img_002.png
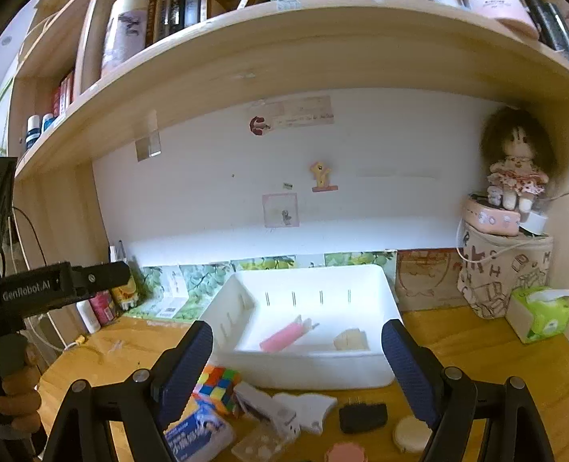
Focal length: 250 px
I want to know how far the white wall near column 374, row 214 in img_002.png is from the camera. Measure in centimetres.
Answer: About 47.4 centimeters.
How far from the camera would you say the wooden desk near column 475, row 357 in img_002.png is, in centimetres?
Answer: Estimated at 26.9 centimeters.
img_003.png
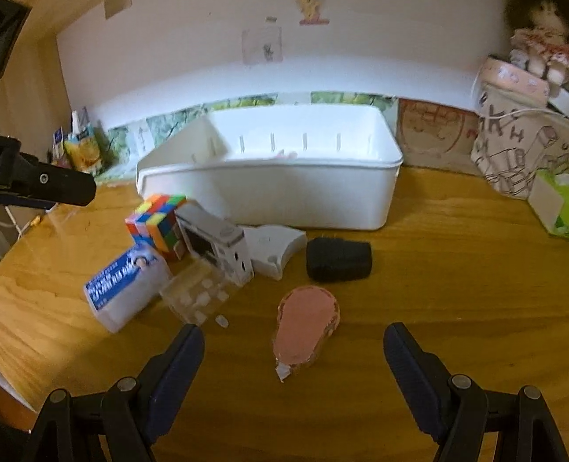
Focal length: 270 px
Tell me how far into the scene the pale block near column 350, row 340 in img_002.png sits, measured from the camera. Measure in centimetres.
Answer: Around 35.7 centimeters.
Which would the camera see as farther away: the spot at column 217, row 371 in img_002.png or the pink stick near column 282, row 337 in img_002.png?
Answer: Farther: the pink stick near column 282, row 337 in img_002.png
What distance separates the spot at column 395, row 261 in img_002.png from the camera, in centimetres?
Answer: Estimated at 48.6 centimeters.
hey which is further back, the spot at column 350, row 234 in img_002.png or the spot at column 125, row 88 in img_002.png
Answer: The spot at column 350, row 234 in img_002.png lies farther out.
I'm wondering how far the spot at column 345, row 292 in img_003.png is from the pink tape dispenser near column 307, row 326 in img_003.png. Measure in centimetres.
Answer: Roughly 5.6 centimeters.
